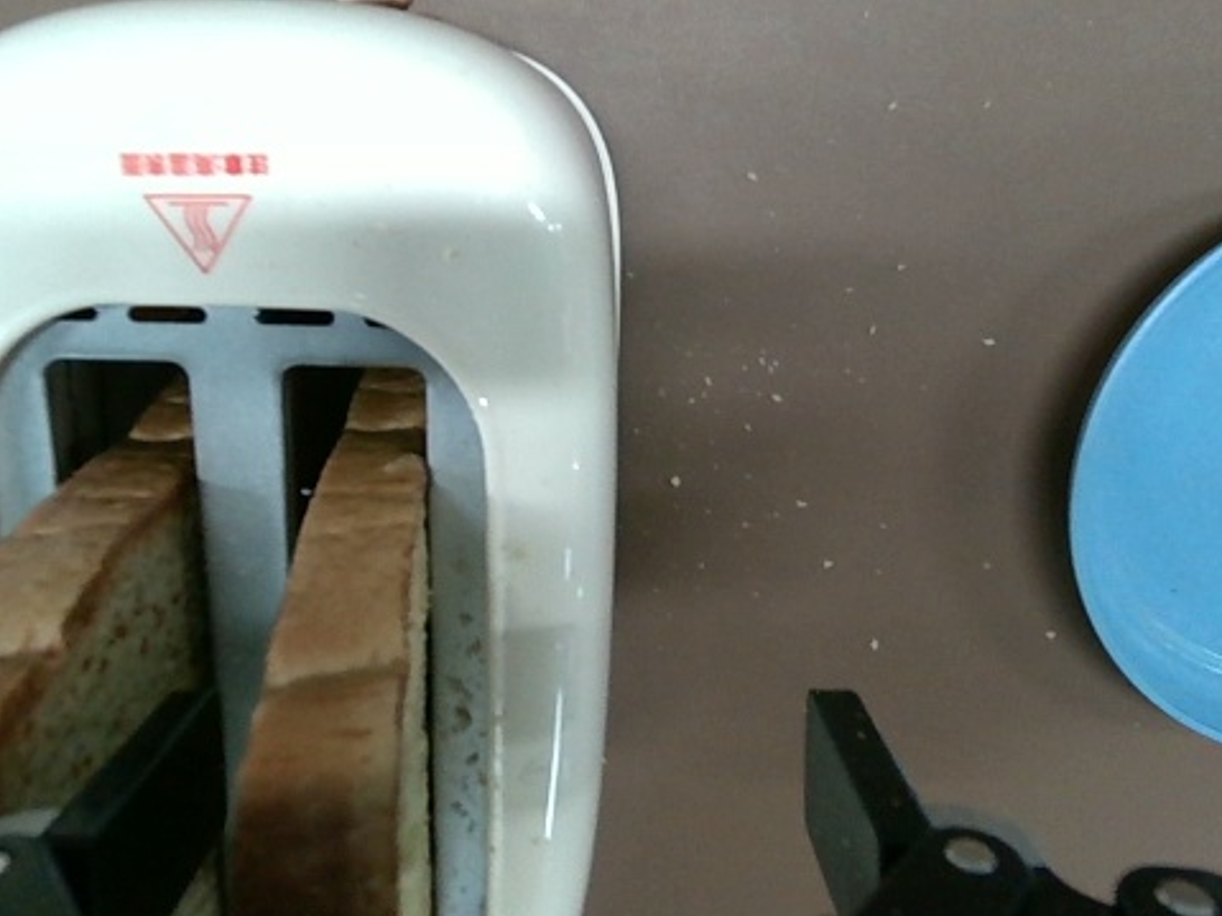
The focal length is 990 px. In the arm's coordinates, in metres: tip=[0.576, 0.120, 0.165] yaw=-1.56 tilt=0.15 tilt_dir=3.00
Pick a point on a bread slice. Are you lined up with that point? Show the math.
Bread slice: at (330, 848)
Spot straight below the gripper: (523, 672)
Error right in the image ≈ -0.017 m
Error up in the image ≈ 0.016 m (as if seen from straight overhead; perspective puts the point's pixel below the landing spot)
Image right, in the arm's axes = (cos(yaw), sin(yaw)) = (cos(-1.56), sin(-1.56)) = (0.011, -1.000)
Image up, in the arm's axes = (-sin(yaw), cos(yaw)) = (1.000, 0.011)
Move = error right × image right + error up × image up = -0.017 × (0.011, -1.000) + 0.016 × (1.000, 0.011) = (0.016, 0.017) m
Goal = tip + move = (0.576, 0.120) + (0.016, 0.017) = (0.592, 0.137) m
Distance to move = √(0.016² + 0.017²) = 0.023 m
Lined up (within 0.02 m)? 0.023 ≥ 0.02, so no
